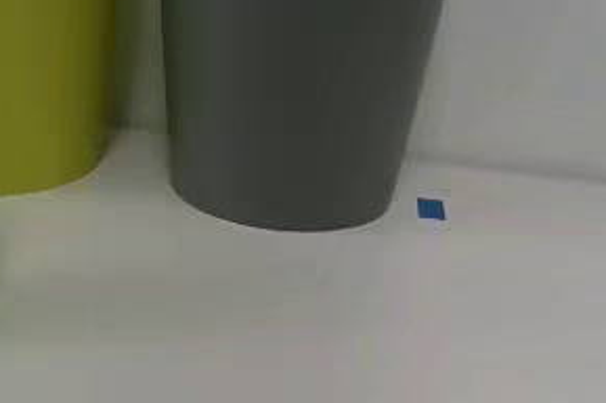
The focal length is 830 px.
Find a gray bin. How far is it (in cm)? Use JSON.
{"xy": [303, 17], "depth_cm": 45.6}
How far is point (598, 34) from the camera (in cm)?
62.9
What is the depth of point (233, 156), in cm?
50.8
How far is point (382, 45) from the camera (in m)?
0.478
